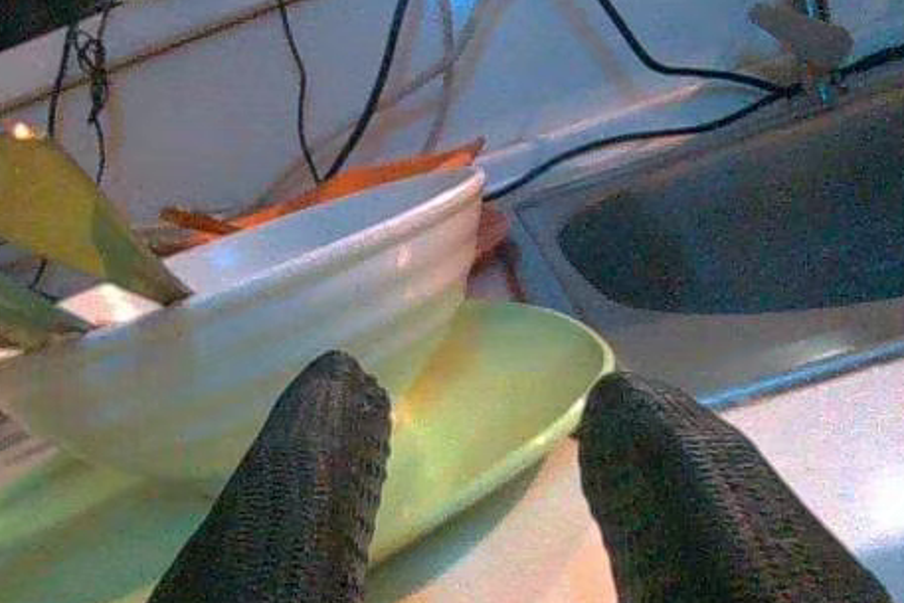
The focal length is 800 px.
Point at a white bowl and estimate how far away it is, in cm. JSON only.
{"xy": [163, 394], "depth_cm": 18.1}
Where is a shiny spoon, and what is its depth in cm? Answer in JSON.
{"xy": [4, 180], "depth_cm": 12.5}
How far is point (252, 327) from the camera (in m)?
0.174
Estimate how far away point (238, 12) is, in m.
0.590
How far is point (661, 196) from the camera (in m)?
0.540
